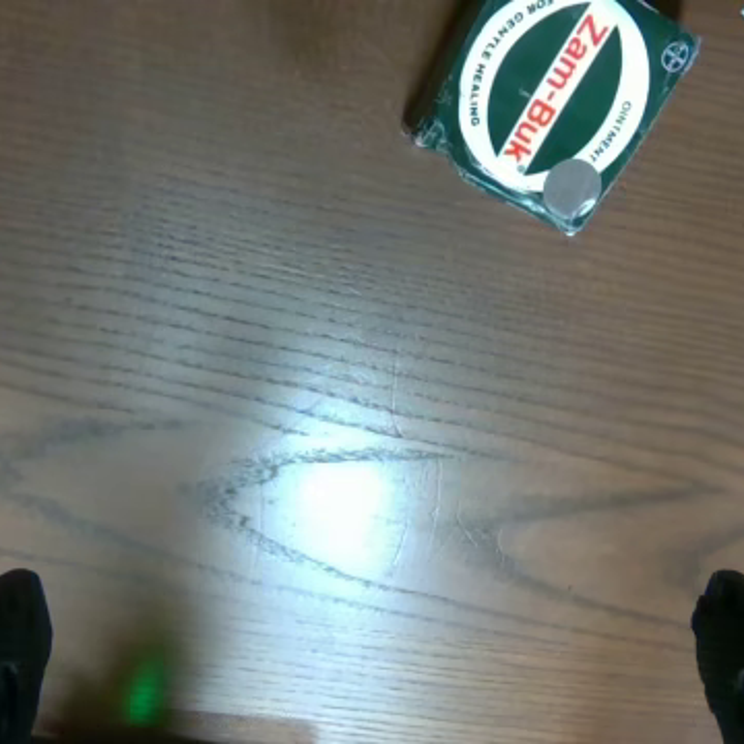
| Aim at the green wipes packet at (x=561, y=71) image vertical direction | Up. |
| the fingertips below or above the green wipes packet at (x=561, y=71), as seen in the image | Below. |
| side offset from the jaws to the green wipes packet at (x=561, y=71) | 5.3 centimeters to the right. |
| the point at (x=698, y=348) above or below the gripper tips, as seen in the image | Above. |
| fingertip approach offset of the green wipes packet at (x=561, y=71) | 12.6 centimeters. |
